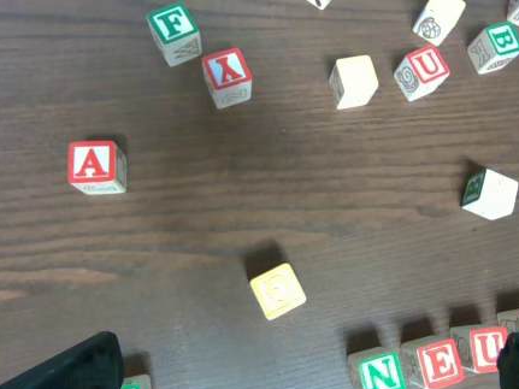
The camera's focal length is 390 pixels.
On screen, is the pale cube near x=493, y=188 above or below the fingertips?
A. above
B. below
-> A
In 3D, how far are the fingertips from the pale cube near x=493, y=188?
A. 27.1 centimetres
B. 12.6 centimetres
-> A
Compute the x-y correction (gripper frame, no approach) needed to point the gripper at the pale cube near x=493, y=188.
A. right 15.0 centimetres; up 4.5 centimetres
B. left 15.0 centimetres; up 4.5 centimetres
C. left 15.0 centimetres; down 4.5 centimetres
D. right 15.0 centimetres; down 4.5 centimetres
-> D
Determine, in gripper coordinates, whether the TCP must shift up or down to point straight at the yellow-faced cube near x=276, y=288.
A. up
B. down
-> B
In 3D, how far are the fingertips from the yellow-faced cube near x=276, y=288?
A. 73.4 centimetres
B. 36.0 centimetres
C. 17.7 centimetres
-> C
